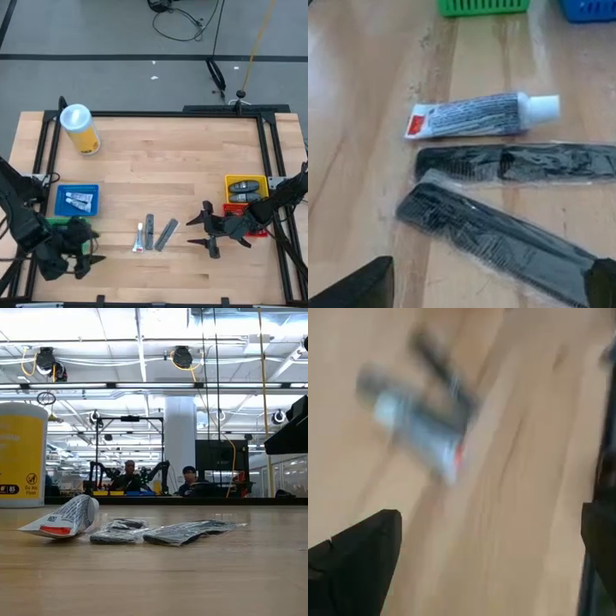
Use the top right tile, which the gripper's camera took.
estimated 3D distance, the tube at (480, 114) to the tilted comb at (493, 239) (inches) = 3.5
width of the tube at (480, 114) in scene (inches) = 0.9
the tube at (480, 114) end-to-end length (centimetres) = 10.1
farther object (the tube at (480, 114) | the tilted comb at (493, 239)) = tube
